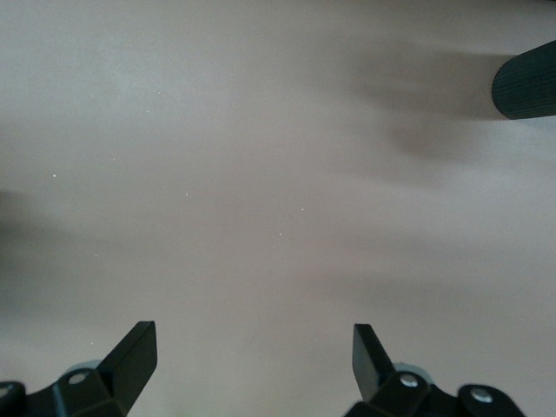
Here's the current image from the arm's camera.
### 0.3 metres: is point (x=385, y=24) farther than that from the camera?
Yes.

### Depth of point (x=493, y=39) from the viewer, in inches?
19.6 inches.

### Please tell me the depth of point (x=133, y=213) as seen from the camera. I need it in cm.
55.7 centimetres.

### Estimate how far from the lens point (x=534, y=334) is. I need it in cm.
58.9 centimetres.

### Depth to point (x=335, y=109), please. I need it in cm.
52.0 centimetres.

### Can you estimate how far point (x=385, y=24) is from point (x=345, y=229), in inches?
12.5 inches.

